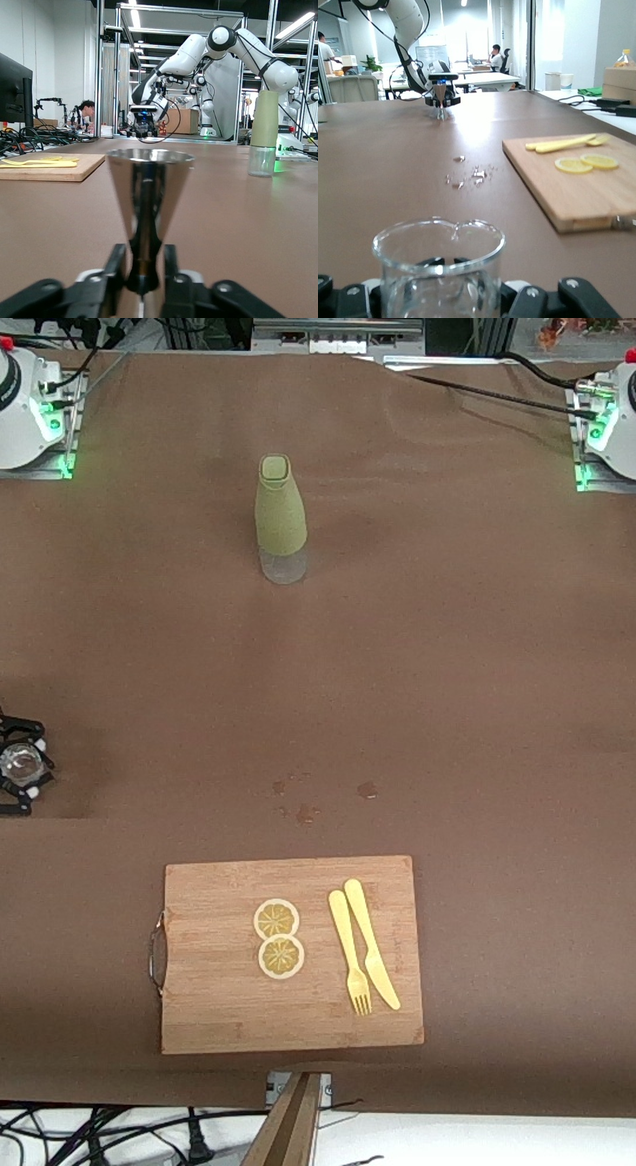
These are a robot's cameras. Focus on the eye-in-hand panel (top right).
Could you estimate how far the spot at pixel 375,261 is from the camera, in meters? 0.276 m
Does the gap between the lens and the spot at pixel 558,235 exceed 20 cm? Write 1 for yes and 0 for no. 1
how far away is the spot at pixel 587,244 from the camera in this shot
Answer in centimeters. 28.7 cm
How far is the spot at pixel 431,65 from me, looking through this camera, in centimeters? 101.8 cm
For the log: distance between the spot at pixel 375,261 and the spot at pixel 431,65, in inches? 34.3 in
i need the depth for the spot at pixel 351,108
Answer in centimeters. 135.5 cm
